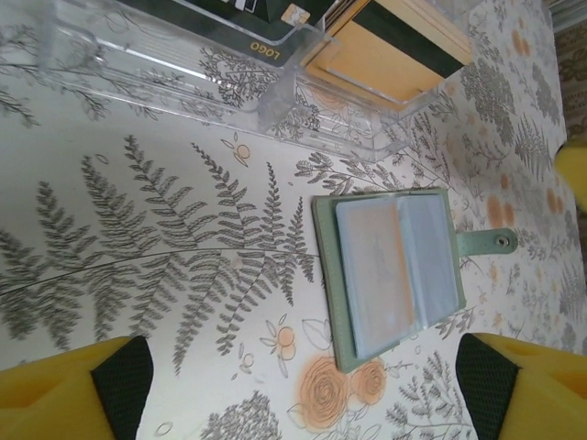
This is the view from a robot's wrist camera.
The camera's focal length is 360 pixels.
extra depth of pixel (432, 180) over the table at (138, 229):
0.161 m
pixel (382, 264) z-depth:
0.236 m
viewer distance to the black card at (234, 37):
0.154 m
less depth (pixel (168, 354) vs pixel (404, 38)):
pixel (168, 354)
pixel (186, 148) depth:
0.166 m
farther object (pixel (329, 213) | pixel (407, 44)):
pixel (329, 213)
est. distance the table at (138, 229) to the black card at (234, 37):
0.092 m
